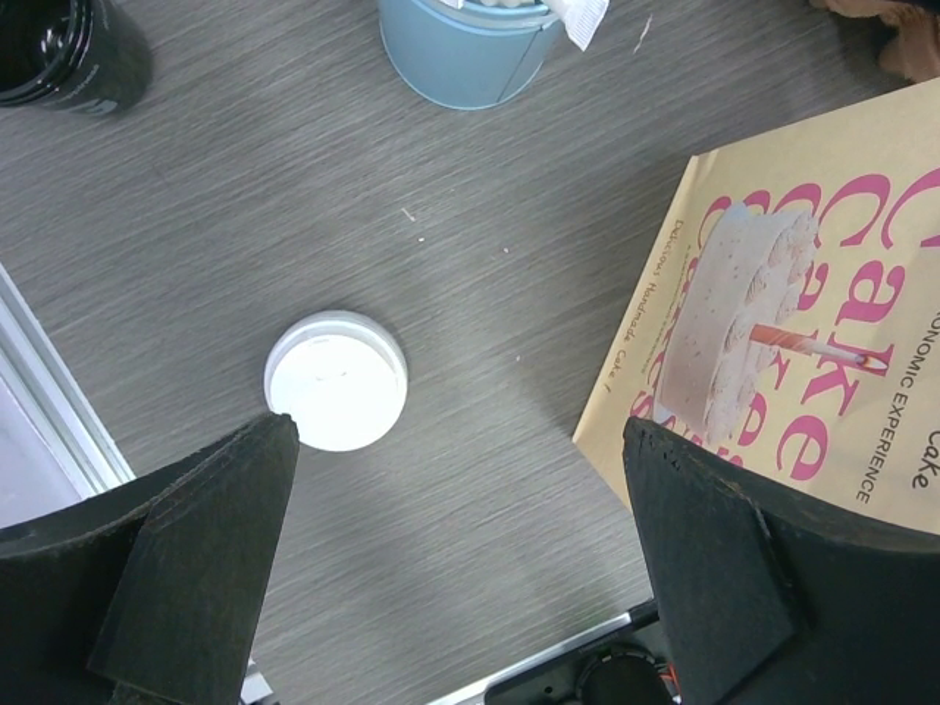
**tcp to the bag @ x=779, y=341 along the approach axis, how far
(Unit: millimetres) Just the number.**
67

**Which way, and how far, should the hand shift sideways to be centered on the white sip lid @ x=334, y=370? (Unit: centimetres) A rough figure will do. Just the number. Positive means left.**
+8

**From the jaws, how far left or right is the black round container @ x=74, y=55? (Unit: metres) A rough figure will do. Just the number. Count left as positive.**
+0.17

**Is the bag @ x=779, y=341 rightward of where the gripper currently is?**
Yes.

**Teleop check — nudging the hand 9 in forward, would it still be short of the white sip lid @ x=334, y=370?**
No.

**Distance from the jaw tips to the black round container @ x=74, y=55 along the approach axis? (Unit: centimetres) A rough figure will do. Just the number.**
19

